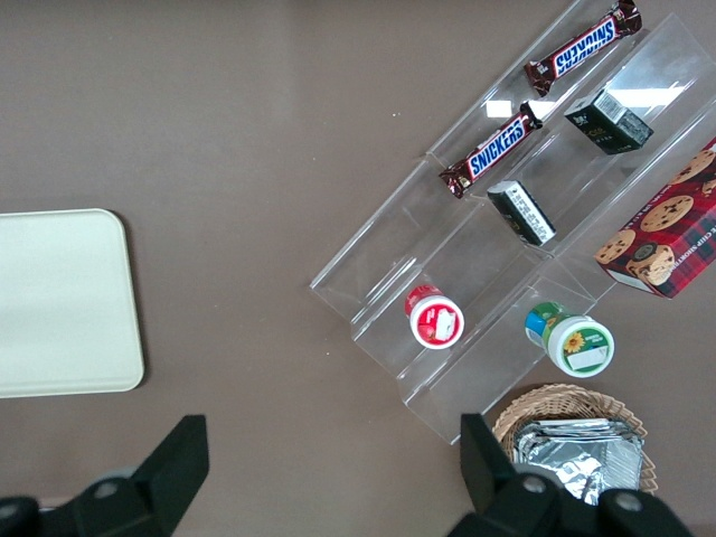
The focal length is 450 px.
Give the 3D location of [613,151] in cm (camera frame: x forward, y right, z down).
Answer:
(48.8, 27.2, -12.4)

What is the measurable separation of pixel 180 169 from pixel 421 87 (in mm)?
334

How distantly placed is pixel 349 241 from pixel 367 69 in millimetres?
221

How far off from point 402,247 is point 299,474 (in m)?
0.371

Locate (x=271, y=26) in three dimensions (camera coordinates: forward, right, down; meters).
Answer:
(0.563, -0.118, -0.302)

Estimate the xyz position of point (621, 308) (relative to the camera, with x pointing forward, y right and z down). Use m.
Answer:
(0.608, 0.349, 0.059)

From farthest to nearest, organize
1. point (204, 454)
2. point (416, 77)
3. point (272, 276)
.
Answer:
1. point (272, 276)
2. point (416, 77)
3. point (204, 454)

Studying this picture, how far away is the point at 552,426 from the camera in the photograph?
1.945 ft

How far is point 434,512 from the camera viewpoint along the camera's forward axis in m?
0.669

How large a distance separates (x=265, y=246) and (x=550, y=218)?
0.377 meters

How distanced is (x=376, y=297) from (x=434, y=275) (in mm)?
84

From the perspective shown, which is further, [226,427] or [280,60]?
[226,427]

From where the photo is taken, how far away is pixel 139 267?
616mm

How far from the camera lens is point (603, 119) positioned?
0.433 meters

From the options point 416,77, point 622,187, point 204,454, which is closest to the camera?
point 204,454

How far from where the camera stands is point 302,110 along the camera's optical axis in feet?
1.893

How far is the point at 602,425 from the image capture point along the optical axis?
0.581 m

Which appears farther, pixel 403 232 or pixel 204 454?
pixel 403 232

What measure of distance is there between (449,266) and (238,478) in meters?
0.440

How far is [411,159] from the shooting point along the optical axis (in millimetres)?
584

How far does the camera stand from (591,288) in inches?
22.50

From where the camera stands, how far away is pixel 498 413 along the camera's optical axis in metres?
0.649

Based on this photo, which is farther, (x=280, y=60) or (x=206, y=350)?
(x=206, y=350)
